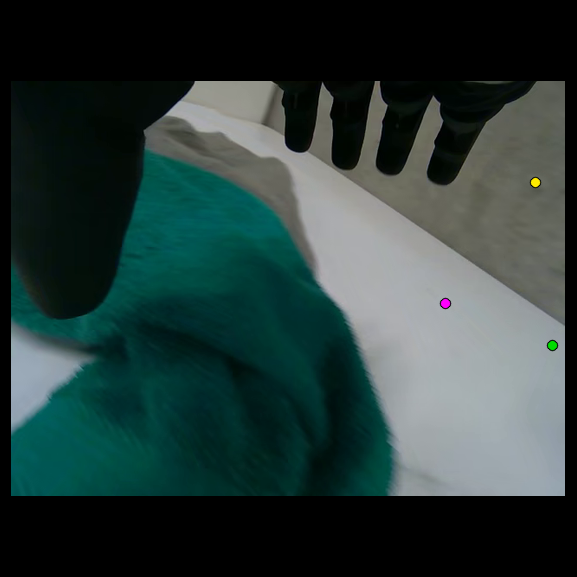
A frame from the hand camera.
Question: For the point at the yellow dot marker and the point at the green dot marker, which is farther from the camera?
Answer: the point at the yellow dot marker

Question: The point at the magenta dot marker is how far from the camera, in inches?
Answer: about 16.8 inches

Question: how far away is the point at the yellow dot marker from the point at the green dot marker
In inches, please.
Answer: about 10.6 inches

